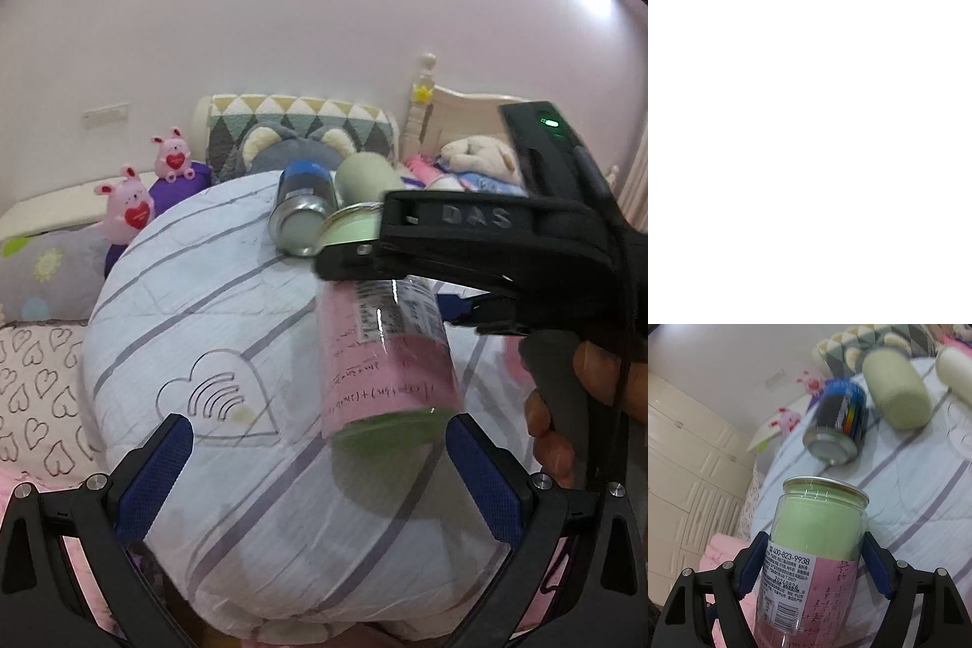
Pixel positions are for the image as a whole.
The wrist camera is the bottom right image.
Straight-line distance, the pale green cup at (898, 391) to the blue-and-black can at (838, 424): 7.1 cm.
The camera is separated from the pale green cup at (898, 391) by 10.8 cm.
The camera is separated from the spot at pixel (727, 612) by 4.0 cm.
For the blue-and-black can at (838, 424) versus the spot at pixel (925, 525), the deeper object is the blue-and-black can at (838, 424).
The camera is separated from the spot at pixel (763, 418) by 149.1 cm.
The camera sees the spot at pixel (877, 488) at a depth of 13.9 cm.
